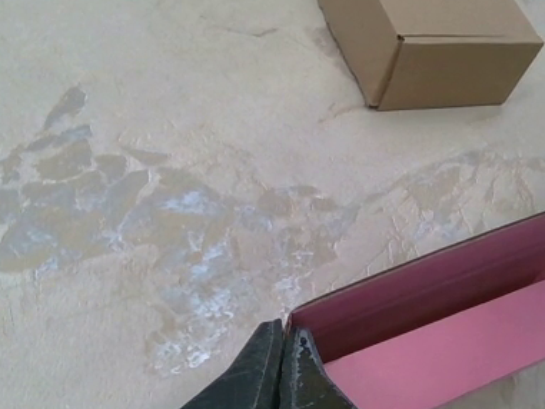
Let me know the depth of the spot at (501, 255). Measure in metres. 0.174 m
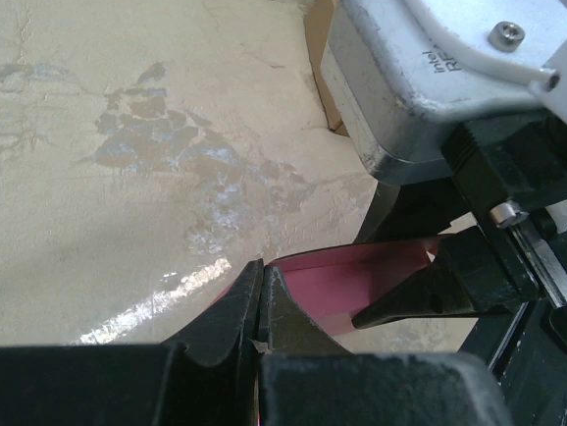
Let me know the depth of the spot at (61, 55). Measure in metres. 0.279 m
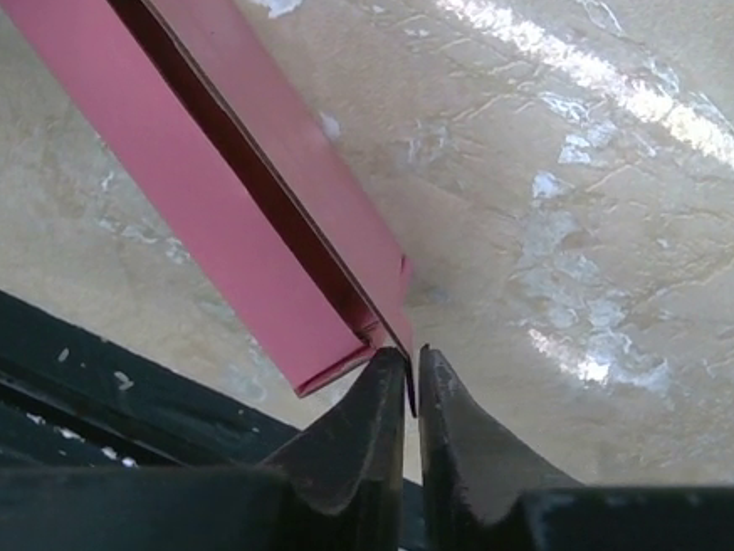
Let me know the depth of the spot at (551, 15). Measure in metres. 0.212 m
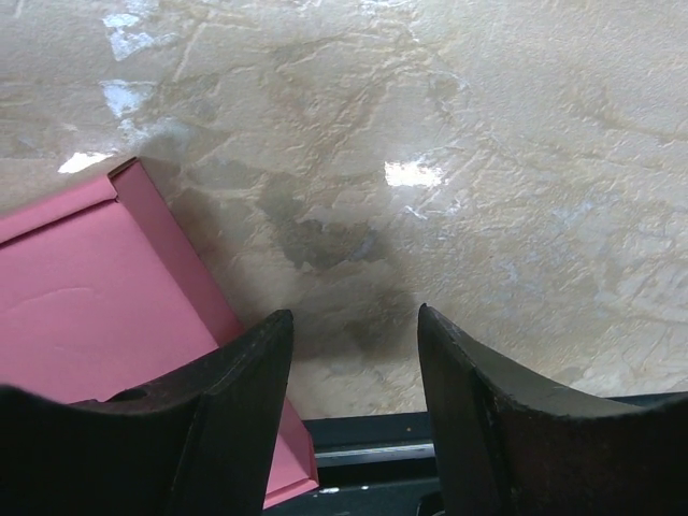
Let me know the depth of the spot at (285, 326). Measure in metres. 0.142 m
